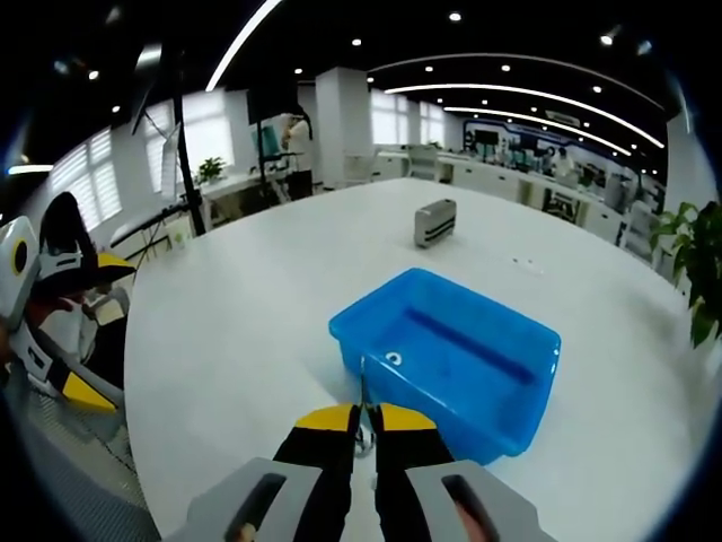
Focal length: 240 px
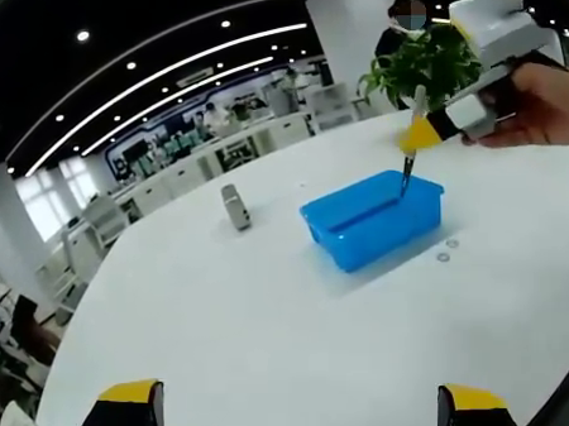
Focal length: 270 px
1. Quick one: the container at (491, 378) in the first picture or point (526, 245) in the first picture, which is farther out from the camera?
As for point (526, 245) in the first picture and the container at (491, 378) in the first picture, the farther away is point (526, 245) in the first picture.
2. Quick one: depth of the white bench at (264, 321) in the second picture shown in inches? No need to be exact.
The white bench at (264, 321) in the second picture shown is at a depth of 11 in.
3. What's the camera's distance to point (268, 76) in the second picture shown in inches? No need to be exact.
Judging by eye, point (268, 76) in the second picture shown is 191 in from the camera.
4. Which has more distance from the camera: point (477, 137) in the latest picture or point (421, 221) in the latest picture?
Comparing how far point (421, 221) in the latest picture and point (477, 137) in the latest picture are from the camera, the farther is point (421, 221) in the latest picture.
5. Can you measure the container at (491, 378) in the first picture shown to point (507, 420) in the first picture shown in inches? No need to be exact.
Straight-line distance, the container at (491, 378) in the first picture shown to point (507, 420) in the first picture shown: 2 in.
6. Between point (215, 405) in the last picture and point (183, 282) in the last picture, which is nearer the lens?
In the comparison between point (183, 282) in the last picture and point (215, 405) in the last picture, the closer to the camera is point (215, 405) in the last picture.
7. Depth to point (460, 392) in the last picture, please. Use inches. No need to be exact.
The camera sees point (460, 392) in the last picture at a depth of 3 in.
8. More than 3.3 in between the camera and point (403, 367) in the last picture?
yes
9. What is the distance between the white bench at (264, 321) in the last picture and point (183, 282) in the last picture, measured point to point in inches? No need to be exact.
Between the white bench at (264, 321) in the last picture and point (183, 282) in the last picture, the distance is 8 in.
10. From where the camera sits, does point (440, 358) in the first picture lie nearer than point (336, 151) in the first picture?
yes
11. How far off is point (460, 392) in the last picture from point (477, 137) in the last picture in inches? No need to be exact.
Taking depth into account, point (477, 137) in the last picture and point (460, 392) in the last picture are 8 in apart.
